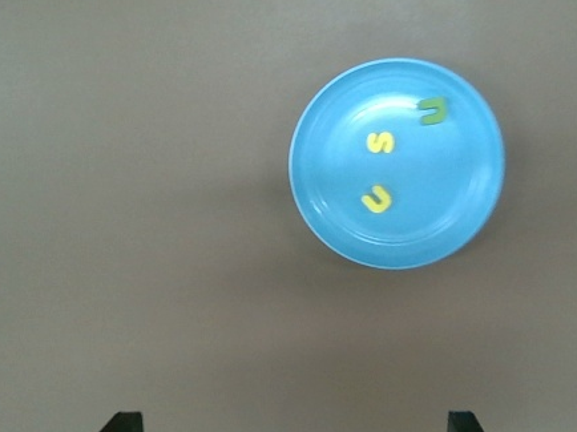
How wide should I open the fingers to get around the blue plate seen at column 398, row 154?
=> 19.7 cm
How far away does the blue plate seen at column 398, row 154 sit from the point where this was shot?
=> 49.3 cm
